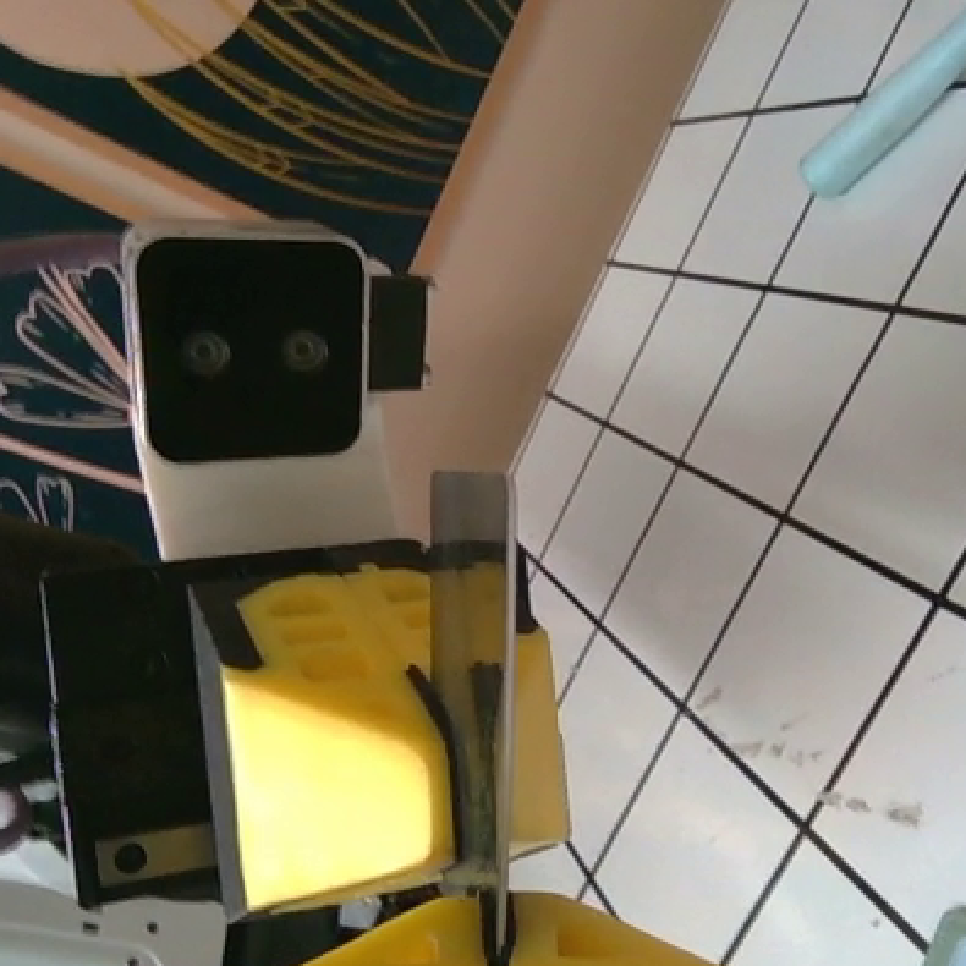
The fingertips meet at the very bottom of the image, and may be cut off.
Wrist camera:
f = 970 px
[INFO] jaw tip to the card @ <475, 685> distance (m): 0.027
